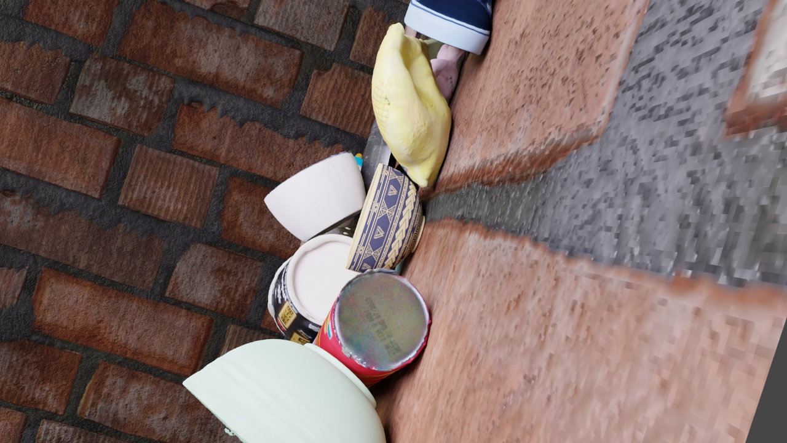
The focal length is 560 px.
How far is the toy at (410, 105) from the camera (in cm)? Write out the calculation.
Edges: (383, 39), (437, 176)
Physical size: about 14.6 cm
Size in pixels = sqrt((437 - 383)^2 + (176 - 39)^2) = 147 px
Depth = focal length * physical size / size in pixels = 560 * 14.6 / 147 = 55.6 cm
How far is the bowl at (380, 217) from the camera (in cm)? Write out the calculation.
Edges: (397, 169), (362, 272)
Physical size: about 11.1 cm
Size in pixels = sqrt((397 - 362)^2 + (272 - 169)^2) = 109 px
Depth = focal length * physical size / size in pixels = 560 * 11.1 / 109 = 57.0 cm
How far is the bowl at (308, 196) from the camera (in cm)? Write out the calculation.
Edges: (271, 213), (360, 168)
Physical size: about 11.4 cm
Size in pixels = sqrt((360 - 271)^2 + (213 - 168)^2) = 100 px
Depth = focal length * physical size / size in pixels = 560 * 11.4 / 100 = 63.8 cm
